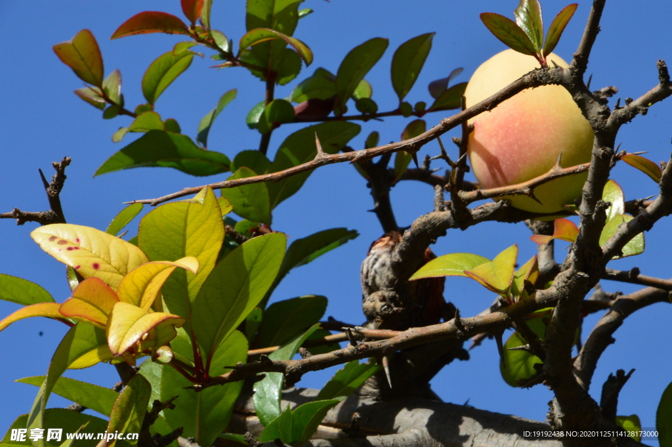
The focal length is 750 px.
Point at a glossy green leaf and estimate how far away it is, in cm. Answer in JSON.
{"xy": [183, 242], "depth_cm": 29.7}
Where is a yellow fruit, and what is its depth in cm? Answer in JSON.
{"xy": [526, 133], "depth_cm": 37.7}
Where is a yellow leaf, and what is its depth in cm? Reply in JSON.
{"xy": [89, 251], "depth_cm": 28.0}
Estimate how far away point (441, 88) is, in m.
0.53
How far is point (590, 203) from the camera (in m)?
0.28
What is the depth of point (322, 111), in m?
0.52
